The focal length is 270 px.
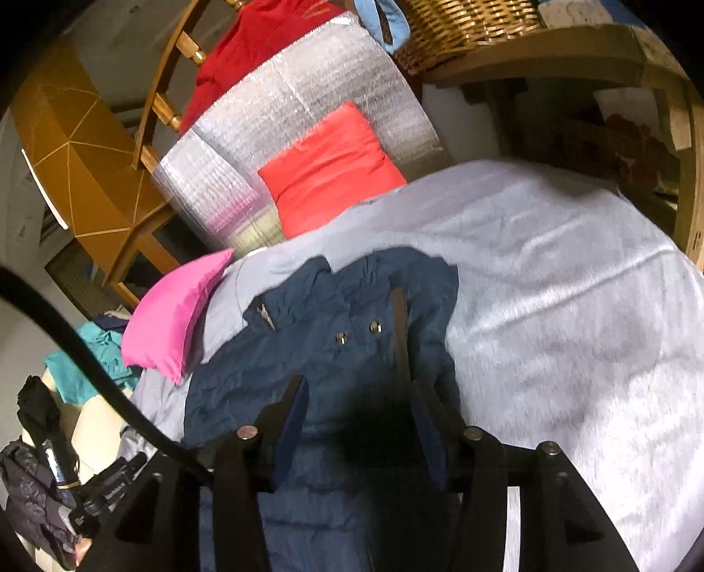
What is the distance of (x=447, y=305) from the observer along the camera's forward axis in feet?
0.801

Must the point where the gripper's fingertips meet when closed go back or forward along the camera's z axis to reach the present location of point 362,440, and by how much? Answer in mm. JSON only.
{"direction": "forward", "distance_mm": 80}

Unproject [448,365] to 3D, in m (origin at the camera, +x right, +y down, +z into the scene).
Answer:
(0.074, 0.045, 0.206)

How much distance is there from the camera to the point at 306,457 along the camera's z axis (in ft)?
0.753

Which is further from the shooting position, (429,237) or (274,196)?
(274,196)

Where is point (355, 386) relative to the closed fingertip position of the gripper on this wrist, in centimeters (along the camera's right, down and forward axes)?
(-0.2, 3.1, 10.4)

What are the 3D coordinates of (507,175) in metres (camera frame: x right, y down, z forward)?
(0.280, -0.250, 0.401)

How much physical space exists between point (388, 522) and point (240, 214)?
1.079 meters

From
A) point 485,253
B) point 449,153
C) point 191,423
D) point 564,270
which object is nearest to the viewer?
point 564,270

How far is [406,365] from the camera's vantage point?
21.6 cm

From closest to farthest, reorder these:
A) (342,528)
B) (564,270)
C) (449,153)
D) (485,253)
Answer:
1. (342,528)
2. (564,270)
3. (485,253)
4. (449,153)

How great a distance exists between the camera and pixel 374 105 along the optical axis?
0.690 m

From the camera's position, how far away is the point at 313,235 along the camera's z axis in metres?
0.671

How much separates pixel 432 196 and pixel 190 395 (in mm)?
605

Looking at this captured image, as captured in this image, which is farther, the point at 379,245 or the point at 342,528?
the point at 379,245

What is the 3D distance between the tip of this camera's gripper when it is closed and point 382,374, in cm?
10.2

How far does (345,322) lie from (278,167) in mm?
748

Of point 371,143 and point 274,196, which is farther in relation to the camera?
point 274,196

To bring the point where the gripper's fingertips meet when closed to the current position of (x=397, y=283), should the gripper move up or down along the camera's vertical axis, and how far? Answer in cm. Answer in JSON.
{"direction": "up", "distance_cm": 6.6}

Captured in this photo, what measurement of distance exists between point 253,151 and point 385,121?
18.51 inches

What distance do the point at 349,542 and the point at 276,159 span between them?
980 mm

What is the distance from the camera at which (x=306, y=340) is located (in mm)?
297

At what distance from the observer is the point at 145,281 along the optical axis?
37.88 inches

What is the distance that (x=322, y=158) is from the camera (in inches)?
28.48

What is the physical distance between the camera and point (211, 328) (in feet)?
2.094

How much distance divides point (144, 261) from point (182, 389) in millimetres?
661

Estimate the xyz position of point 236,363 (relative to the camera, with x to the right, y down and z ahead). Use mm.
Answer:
(-168, 75, 348)
